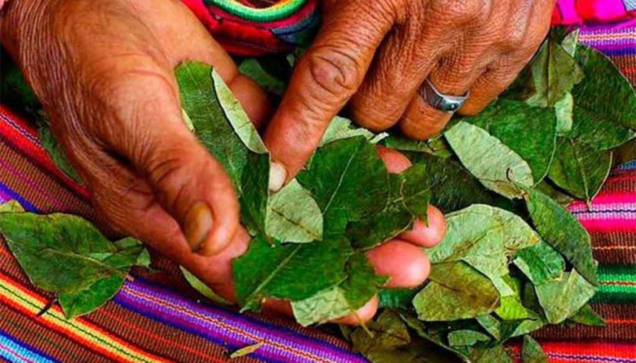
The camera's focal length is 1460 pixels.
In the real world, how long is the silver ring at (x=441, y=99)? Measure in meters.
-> 0.020 m
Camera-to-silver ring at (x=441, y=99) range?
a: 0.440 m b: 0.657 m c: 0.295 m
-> b: 0.657 m
